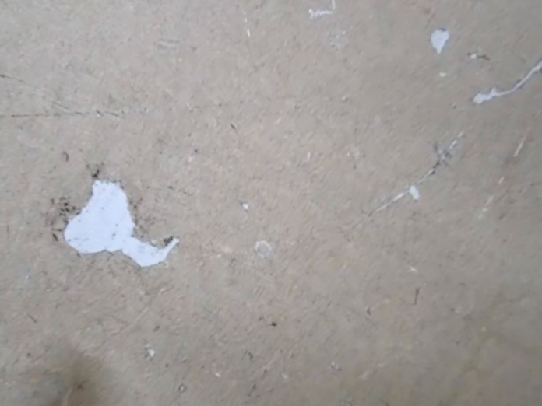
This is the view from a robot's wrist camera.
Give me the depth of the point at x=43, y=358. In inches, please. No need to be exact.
5
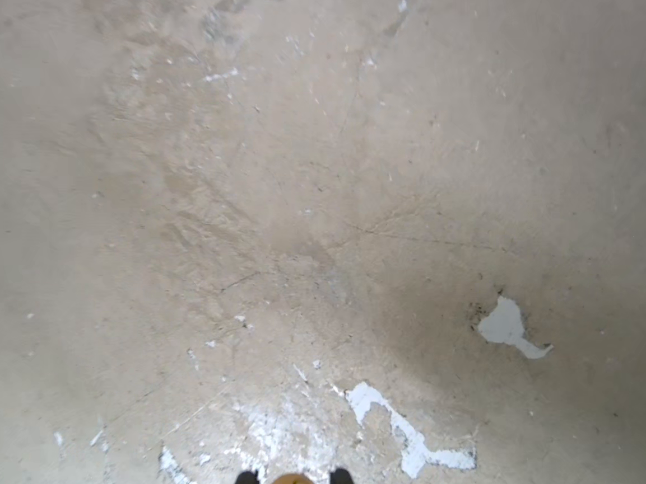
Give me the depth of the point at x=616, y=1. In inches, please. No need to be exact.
8
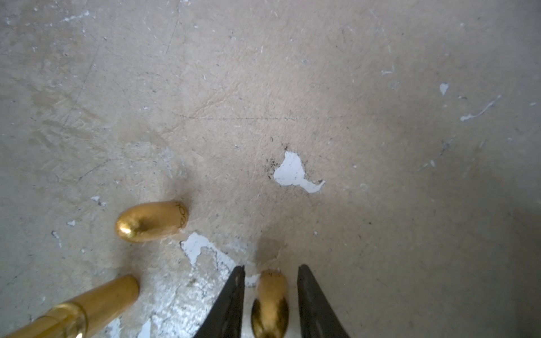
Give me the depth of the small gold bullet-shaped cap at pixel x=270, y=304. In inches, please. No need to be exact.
3
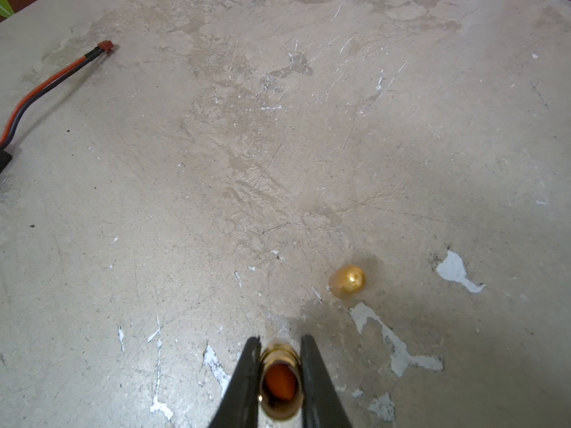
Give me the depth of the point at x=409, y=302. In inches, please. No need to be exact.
7
